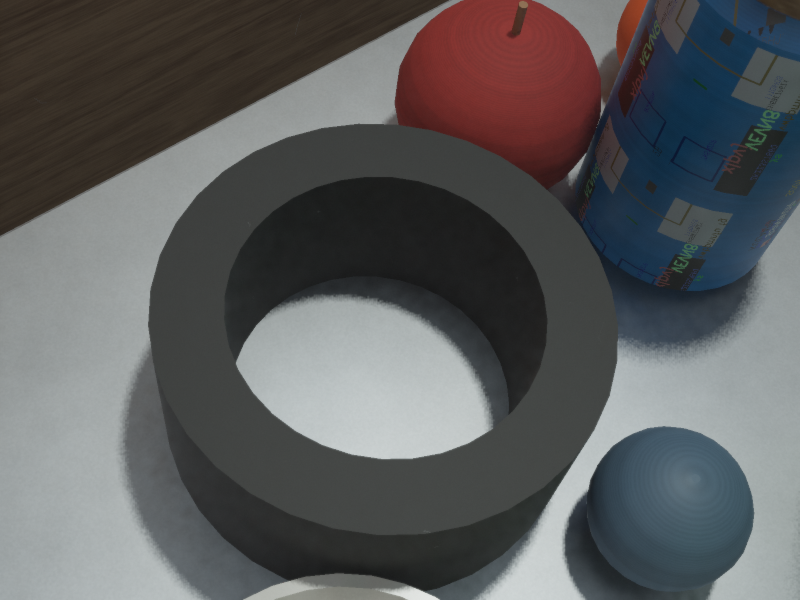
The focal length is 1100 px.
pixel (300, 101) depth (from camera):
35 cm
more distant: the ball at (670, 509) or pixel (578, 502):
pixel (578, 502)
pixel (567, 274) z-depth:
27 cm
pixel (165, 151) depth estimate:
33 cm
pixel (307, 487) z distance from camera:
23 cm
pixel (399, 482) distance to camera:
24 cm
